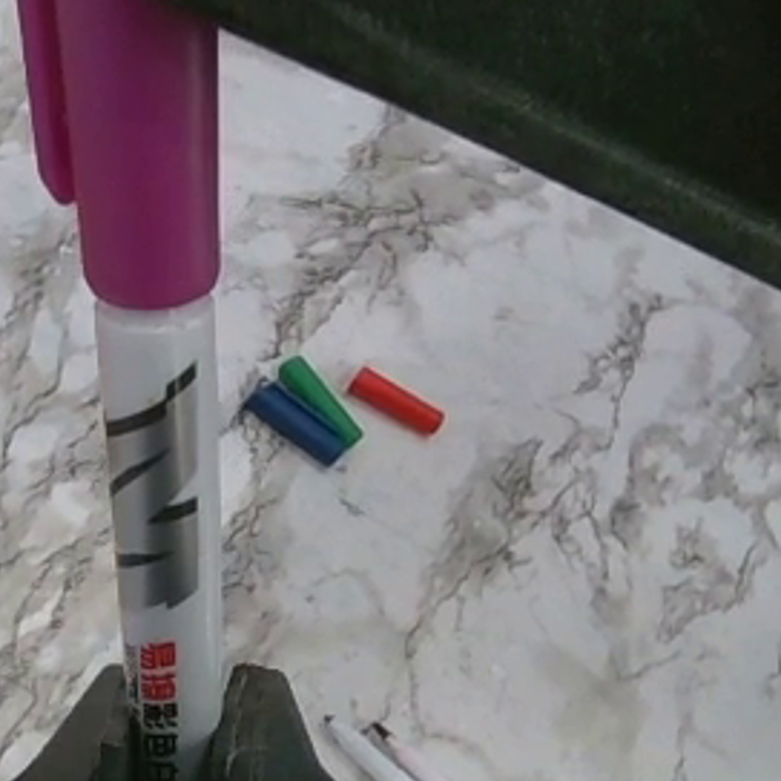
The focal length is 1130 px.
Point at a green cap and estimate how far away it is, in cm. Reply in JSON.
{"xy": [294, 374], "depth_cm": 44.4}
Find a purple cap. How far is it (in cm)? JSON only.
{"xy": [122, 67], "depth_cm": 7.5}
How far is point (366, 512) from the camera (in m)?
0.44
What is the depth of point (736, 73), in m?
0.09
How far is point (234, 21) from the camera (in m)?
0.07
